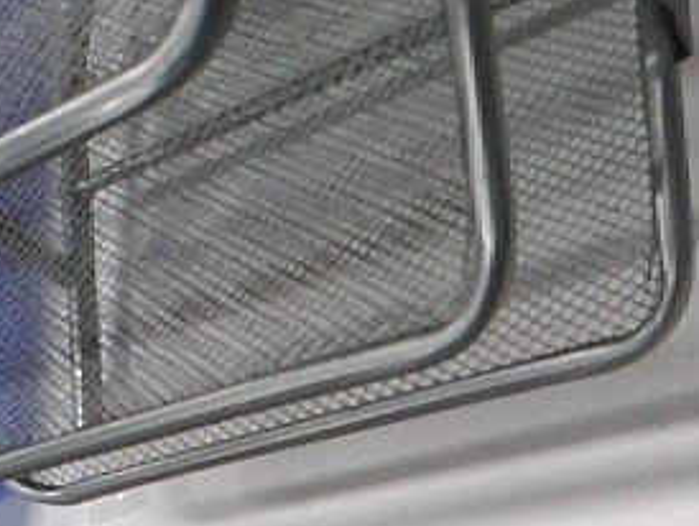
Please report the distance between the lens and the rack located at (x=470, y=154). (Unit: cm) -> Somewhere near 20 centimetres.
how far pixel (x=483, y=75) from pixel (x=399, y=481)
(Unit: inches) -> Straight line: 7 inches.
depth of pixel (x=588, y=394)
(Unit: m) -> 0.31 metres, roughly.
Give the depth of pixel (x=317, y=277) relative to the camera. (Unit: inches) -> It's about 15 inches away.
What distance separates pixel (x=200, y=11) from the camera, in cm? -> The camera is 17 centimetres from pixel (x=200, y=11).
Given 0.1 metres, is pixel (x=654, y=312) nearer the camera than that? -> no
